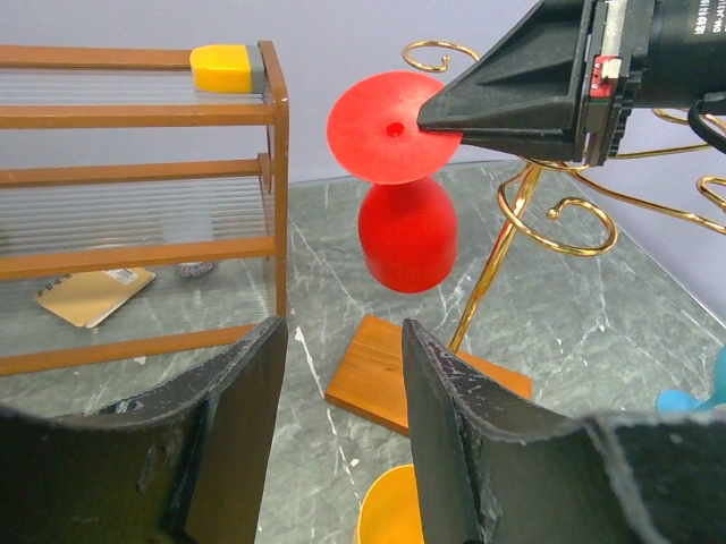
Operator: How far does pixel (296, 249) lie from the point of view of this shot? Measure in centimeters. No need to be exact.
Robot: 64 cm
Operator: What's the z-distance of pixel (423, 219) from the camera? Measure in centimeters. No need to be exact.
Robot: 31 cm
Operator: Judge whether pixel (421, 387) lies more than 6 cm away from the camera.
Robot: yes
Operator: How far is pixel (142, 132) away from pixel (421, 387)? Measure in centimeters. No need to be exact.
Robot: 63 cm
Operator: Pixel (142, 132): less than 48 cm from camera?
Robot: no
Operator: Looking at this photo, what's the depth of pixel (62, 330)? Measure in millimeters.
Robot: 496 mm
